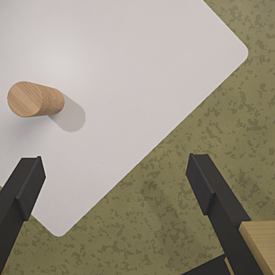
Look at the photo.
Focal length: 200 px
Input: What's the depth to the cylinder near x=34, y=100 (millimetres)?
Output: Looks like 199 millimetres.
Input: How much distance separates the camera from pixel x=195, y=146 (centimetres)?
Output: Around 28.5 centimetres.
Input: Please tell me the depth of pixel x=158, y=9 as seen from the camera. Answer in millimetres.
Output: 257 millimetres from the camera.
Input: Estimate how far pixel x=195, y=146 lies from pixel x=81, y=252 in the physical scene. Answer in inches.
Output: I'd say 8.9 inches.
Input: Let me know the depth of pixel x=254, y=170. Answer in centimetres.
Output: I'd say 29.3 centimetres.
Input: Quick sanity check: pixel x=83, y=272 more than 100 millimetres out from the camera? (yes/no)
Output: yes
